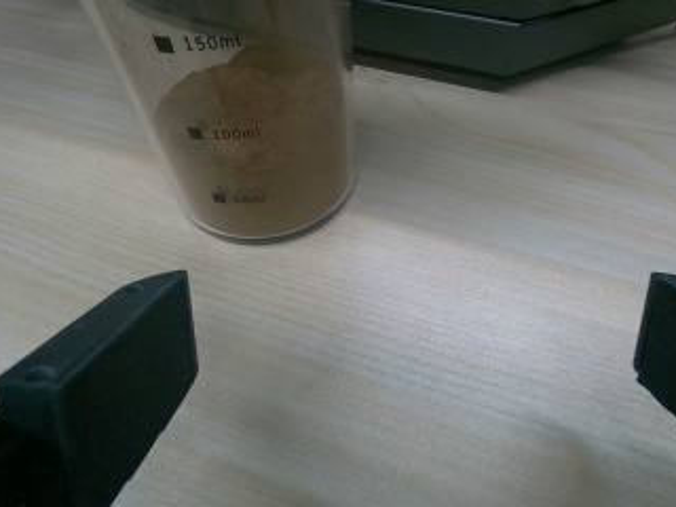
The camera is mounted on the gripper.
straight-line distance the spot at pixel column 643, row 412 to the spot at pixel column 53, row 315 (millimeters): 197
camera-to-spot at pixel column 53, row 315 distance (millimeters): 169
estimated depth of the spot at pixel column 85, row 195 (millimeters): 206
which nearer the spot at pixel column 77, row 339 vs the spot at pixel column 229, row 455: spot at pixel column 77, row 339
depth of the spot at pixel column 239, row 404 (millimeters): 144
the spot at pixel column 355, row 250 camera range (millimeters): 177
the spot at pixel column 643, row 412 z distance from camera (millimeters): 131
